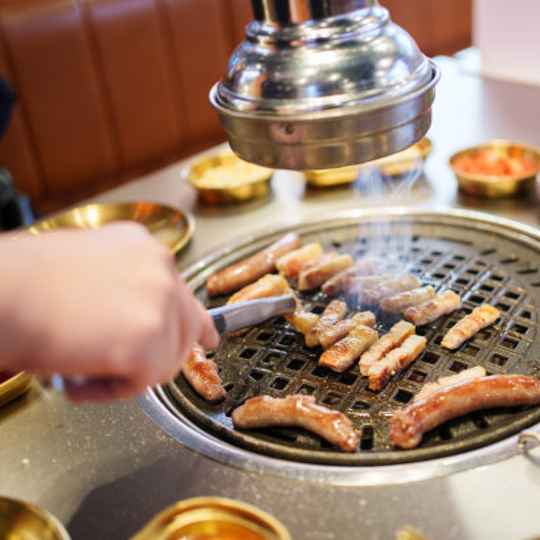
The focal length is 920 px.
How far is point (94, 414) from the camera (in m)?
0.641
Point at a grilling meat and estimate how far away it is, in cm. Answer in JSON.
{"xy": [463, 404], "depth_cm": 61.7}
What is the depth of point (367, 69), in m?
0.549
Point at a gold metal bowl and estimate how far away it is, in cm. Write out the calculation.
Position in the image: (136, 212)
Edges: (28, 226), (193, 224)
Apparent span = √((193 - 28)² + (226 - 224)²) = 165 px
True span ≈ 15.3 cm
Depth = focal length · true span / apparent span = 920 · 15.3 / 165 = 85.3 cm
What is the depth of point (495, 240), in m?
0.802
